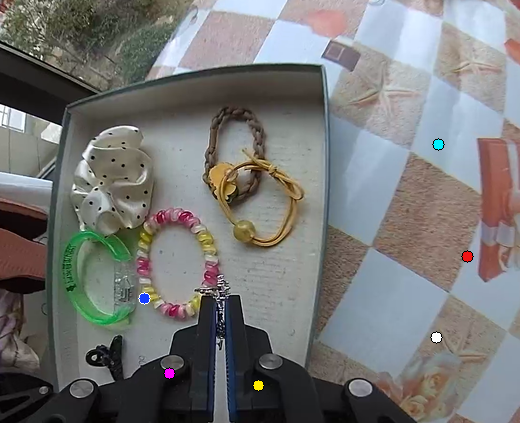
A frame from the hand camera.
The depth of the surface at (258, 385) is 7 cm.
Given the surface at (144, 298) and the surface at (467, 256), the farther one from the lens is the surface at (144, 298).
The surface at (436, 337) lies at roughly 15 cm from the camera.
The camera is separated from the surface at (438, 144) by 16 cm.
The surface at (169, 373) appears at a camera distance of 7 cm.
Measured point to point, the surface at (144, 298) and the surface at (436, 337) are 21 cm apart.
